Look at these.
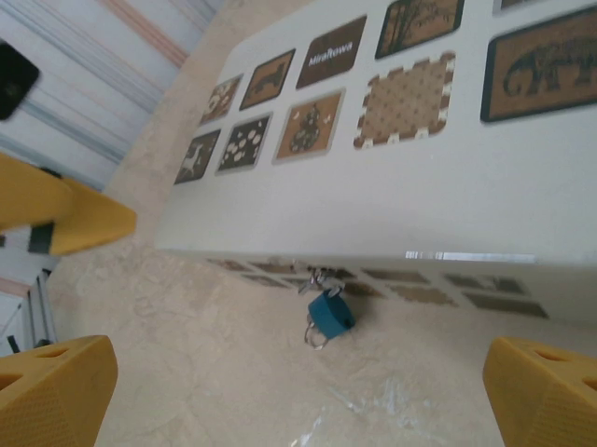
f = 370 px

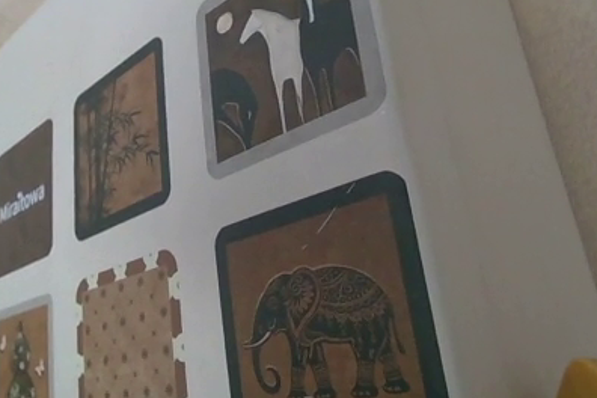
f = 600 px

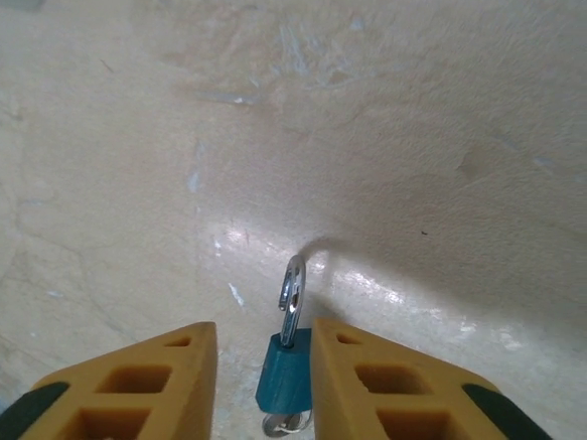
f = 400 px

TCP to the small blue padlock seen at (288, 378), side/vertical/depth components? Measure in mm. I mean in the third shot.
7 mm to the right, 29 mm down and 12 mm forward in the hand's frame.

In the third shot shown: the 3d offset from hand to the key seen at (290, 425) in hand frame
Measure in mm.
It's 9 mm to the right, 62 mm down and 19 mm forward.

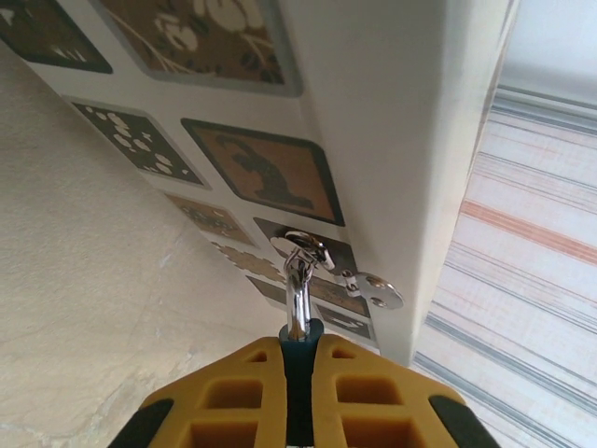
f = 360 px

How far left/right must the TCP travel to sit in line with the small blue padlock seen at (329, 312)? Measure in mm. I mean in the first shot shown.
Roughly 16 mm to the right.

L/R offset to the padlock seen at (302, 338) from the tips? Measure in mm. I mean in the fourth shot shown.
1 mm to the right, approximately.

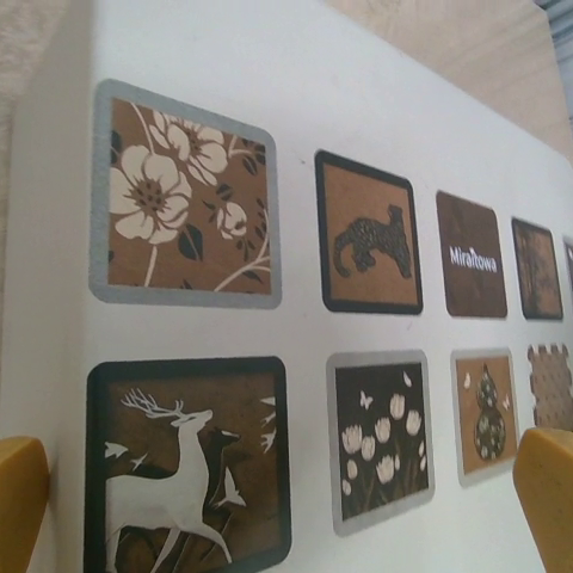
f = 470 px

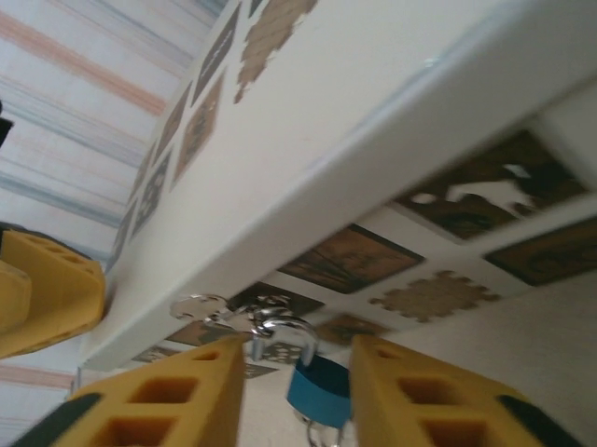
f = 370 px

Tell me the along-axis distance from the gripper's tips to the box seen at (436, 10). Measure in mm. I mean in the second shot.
43 mm from the fingertips.

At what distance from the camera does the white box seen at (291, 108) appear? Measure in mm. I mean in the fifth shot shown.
110 mm.

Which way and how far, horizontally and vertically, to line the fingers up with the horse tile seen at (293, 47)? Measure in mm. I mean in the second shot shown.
You'd go 6 mm to the right and 46 mm up.

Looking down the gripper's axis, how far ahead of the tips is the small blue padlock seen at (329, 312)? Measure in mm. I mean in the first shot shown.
It's 87 mm.

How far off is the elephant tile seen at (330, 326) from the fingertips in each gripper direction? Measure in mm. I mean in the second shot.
I'd say 11 mm to the right, 13 mm up and 0 mm back.

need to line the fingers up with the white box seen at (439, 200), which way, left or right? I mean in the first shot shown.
Pretty sure it's right.

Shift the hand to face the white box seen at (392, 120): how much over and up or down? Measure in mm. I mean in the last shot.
Move 12 mm to the right and 63 mm up.

